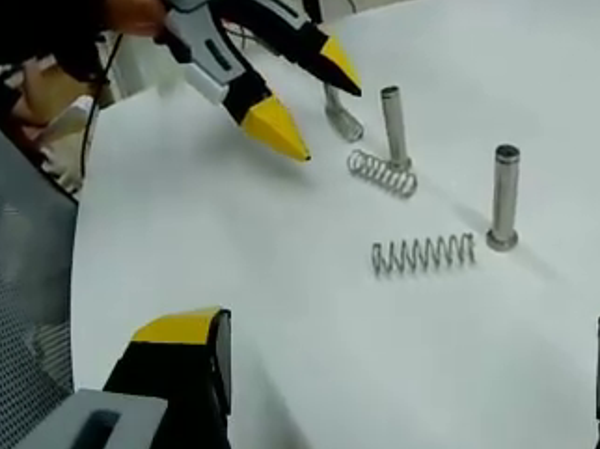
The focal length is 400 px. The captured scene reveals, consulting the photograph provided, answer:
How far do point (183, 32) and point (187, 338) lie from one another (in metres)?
0.20

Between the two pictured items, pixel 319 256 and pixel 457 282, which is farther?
pixel 319 256

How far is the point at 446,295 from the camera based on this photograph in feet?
0.58

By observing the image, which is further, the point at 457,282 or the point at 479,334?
the point at 457,282

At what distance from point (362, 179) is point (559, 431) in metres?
0.20

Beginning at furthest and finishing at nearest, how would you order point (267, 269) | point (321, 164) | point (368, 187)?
point (321, 164), point (368, 187), point (267, 269)

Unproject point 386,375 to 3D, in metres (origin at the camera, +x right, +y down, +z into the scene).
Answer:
(0.033, 0.066, 0.158)

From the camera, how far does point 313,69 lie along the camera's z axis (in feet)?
0.90

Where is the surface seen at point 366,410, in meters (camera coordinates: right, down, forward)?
(0.022, 0.078, 0.149)

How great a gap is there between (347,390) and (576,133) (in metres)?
0.24

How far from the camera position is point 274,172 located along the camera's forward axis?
0.970 feet

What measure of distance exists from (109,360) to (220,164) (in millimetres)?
186

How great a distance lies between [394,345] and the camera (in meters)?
0.17

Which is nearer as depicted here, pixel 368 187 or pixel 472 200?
pixel 472 200

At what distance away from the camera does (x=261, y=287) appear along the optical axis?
0.706 ft

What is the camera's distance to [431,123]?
0.963ft

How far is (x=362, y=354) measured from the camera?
169 millimetres

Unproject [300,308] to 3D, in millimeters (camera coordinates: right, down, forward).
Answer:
(-1, 42, 198)

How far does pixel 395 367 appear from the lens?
15.9 centimetres

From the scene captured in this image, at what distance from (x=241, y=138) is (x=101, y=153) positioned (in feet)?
0.64

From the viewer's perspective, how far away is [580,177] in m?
0.20

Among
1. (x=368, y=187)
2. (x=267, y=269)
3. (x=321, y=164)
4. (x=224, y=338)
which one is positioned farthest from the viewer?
(x=321, y=164)

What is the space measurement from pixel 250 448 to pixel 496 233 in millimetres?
158
